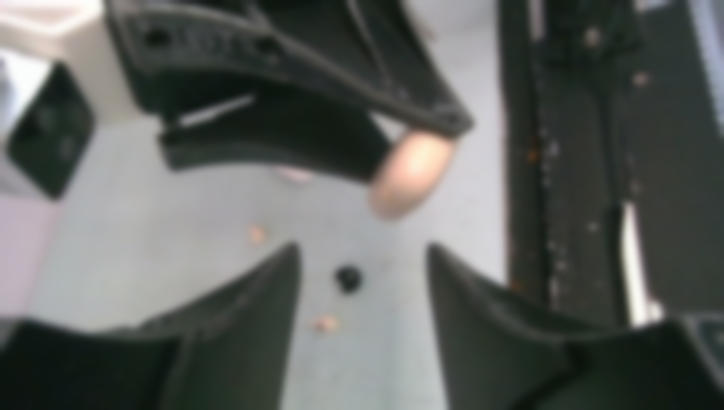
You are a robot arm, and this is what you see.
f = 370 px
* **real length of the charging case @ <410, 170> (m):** 0.041
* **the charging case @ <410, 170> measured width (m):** 0.024
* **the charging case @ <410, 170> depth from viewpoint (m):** 0.139
